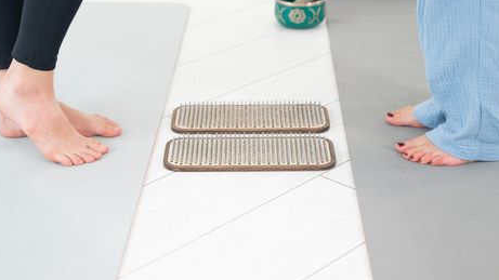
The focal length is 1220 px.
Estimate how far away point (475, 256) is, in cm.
187.8
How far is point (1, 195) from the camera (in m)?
2.042
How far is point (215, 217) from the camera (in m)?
1.984
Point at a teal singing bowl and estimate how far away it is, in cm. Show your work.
Pixel: (299, 11)
Endpoints: (275, 7), (325, 14)
Apparent span = √((325 − 275)² + (14 − 7)²) = 50 px
Physical span ≈ 11.1 cm
Depth = focal length × physical span ÷ apparent span = 1220 × 11.1 ÷ 50 = 270.8 cm
